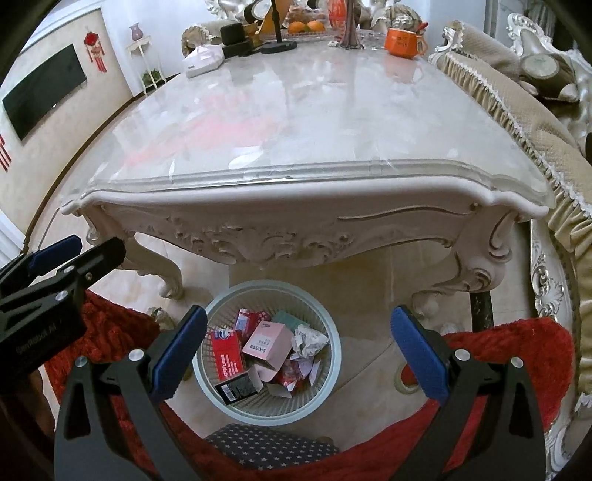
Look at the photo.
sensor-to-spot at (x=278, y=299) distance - 415 mm.
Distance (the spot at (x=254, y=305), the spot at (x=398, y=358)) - 390 mm.
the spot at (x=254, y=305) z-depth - 425 mm.
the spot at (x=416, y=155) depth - 163 mm.
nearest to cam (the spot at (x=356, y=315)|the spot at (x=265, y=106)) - The spot at (x=265, y=106).
